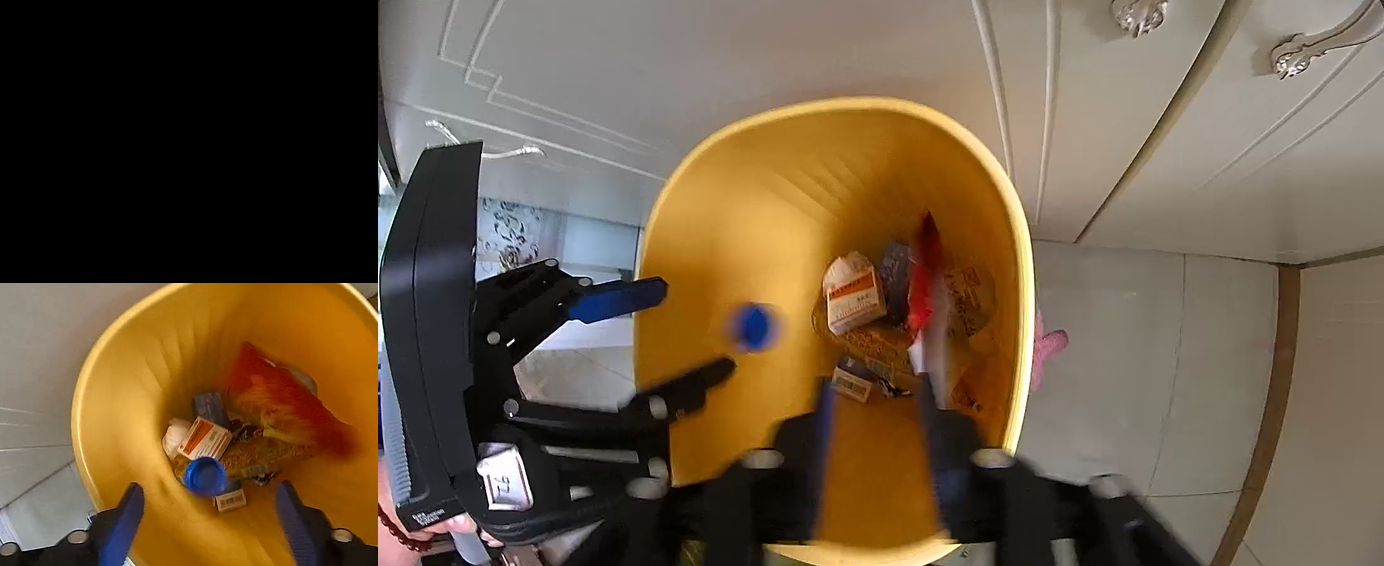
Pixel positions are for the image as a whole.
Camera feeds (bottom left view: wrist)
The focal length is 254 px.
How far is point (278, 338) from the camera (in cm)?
19.9
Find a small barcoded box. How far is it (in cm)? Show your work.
Location: (231, 501)
Edge pixels: (215, 506), (245, 496)
Apparent size = √((245 − 215)² + (506 − 496)²) = 32 px
Physical size ≈ 3.6 cm
Depth = focal length × physical size ÷ apparent size = 254 × 3.6 ÷ 32 = 28.6 cm
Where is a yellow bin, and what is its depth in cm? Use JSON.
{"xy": [356, 323], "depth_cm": 13.6}
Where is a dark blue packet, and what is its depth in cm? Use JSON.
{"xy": [212, 407], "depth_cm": 28.9}
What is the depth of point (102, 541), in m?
0.070
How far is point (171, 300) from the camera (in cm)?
14.1
